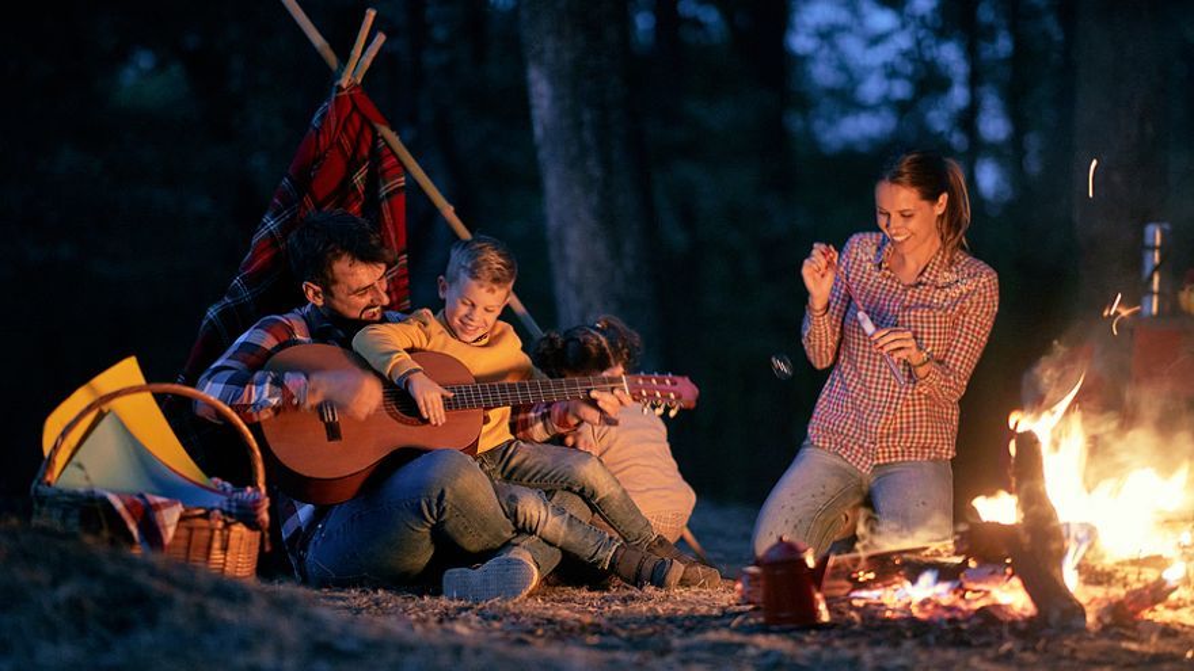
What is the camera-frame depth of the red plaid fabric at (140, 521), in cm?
452.7
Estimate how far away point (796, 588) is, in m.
4.449
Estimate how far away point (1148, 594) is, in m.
4.629
